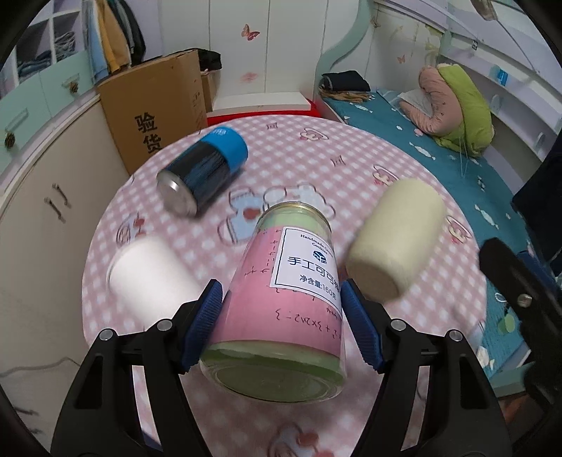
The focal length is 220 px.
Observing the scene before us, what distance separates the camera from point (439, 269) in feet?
0.66

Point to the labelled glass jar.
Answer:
(285, 299)

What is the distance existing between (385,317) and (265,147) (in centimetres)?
31.3

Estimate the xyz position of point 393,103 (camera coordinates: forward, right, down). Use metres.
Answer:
(1.301, 0.859, -0.944)

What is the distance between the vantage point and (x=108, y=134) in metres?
0.71

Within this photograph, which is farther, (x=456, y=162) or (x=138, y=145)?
(x=456, y=162)

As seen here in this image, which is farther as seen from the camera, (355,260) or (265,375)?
(355,260)

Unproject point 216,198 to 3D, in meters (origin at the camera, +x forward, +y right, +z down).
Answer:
(0.260, -0.081, -0.035)

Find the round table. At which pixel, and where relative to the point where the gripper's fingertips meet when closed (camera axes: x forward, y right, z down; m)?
[386, 169], offset (0.183, 0.172, -0.128)

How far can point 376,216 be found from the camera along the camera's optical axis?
0.570 ft

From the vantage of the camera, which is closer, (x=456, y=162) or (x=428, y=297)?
(x=428, y=297)

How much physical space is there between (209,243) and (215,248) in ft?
0.03

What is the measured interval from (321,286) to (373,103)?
163.4 centimetres

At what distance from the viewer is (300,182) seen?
0.28m

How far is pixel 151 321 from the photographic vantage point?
0.12 meters

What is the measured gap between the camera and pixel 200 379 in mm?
136

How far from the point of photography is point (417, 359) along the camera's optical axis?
0.05m

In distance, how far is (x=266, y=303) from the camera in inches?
3.34

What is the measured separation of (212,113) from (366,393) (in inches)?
55.42
